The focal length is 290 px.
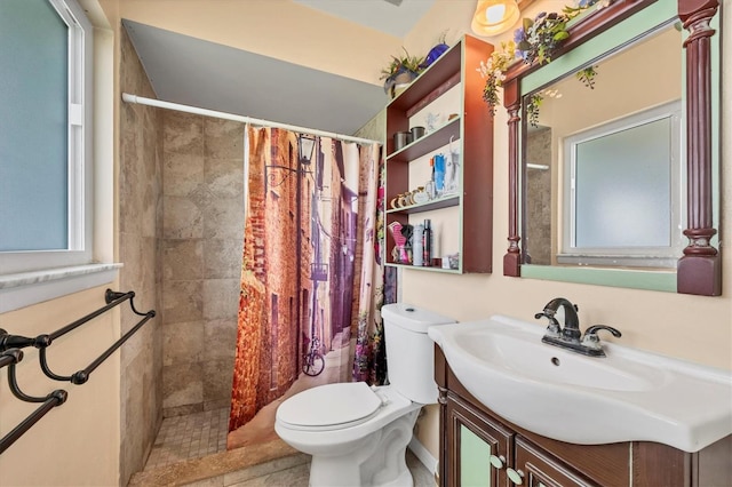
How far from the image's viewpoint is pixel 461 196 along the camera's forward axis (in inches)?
45.5

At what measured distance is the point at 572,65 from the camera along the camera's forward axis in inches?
36.8

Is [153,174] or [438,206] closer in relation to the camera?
[438,206]

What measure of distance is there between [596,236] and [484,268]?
1.27ft

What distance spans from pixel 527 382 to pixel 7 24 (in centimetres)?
153

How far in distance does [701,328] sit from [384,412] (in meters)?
1.10

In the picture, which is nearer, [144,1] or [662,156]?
[662,156]

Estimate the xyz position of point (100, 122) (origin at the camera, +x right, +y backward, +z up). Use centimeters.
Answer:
(-110, -120, 50)

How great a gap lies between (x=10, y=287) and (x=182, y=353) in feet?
5.75

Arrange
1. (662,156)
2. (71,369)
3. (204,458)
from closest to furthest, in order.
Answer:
(662,156)
(71,369)
(204,458)

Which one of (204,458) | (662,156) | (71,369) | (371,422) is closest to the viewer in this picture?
(662,156)

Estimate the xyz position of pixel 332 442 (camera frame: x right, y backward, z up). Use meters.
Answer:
(-0.14, -1.19, -0.82)

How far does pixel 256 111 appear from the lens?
2.16 metres

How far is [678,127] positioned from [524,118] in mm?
457

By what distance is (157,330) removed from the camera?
1.97 meters

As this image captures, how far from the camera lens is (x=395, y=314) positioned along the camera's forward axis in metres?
1.40

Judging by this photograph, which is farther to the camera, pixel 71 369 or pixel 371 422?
pixel 371 422

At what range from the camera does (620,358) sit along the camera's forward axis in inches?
30.1

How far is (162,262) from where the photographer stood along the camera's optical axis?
2076 mm

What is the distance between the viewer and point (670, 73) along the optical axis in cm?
73

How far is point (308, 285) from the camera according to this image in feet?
6.00

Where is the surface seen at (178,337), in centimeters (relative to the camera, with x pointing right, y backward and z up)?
(-137, -213, -69)

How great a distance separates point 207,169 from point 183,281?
855 millimetres
